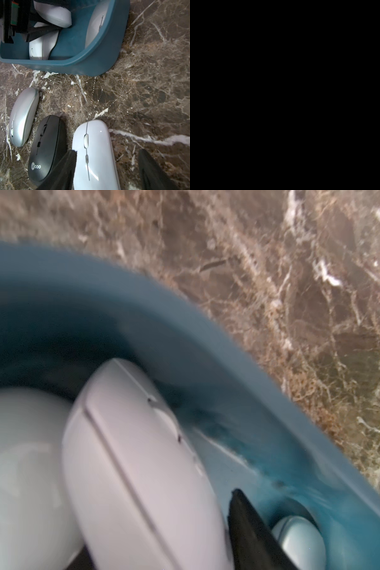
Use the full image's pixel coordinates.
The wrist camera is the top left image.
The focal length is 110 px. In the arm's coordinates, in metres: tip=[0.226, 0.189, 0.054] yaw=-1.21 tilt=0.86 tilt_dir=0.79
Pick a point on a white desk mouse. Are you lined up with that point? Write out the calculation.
White desk mouse: at (94, 156)
Going straight down, the gripper lands at: (121, 148)
Error right in the picture: about -0.025 m
Error up in the picture: about -0.007 m
Picture right, in the arm's axes = (cos(yaw), sin(yaw)) = (cos(-1.21), sin(-1.21)) = (0.353, -0.936)
Picture up, in the arm's axes = (-sin(yaw), cos(yaw)) = (0.936, 0.353)
Move = error right * picture right + error up * picture up = -0.025 * (0.353, -0.936) + (-0.007) * (0.936, 0.353) = (-0.015, 0.021) m
New position = tip + move = (0.226, 0.189) + (-0.015, 0.021) = (0.211, 0.210) m
Length of the move = sqrt((-0.015)^2 + 0.021^2) = 0.026 m
Lined up (within 0.02 m)? 0.026 >= 0.02, so no
